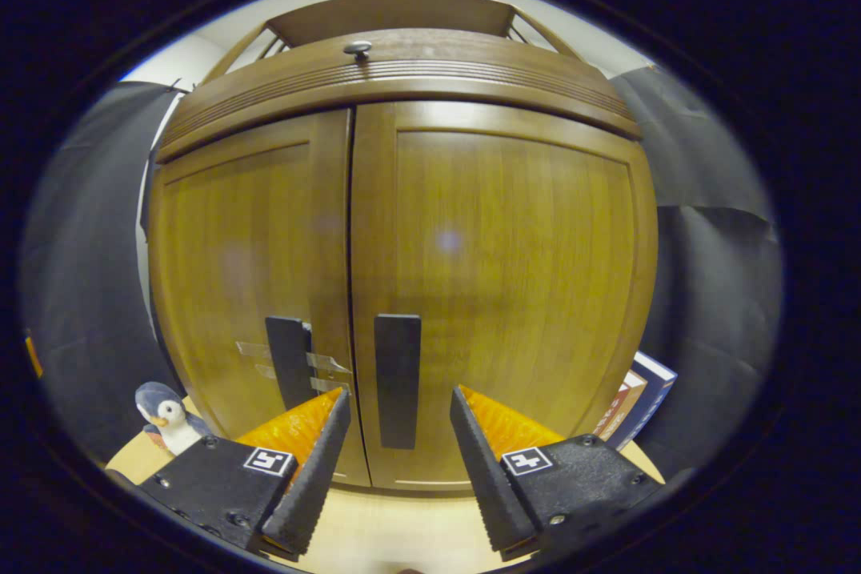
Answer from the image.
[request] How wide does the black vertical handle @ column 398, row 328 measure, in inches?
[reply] About 1.2 in.
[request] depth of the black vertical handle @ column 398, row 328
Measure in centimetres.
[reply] The camera is 16.8 cm from the black vertical handle @ column 398, row 328.
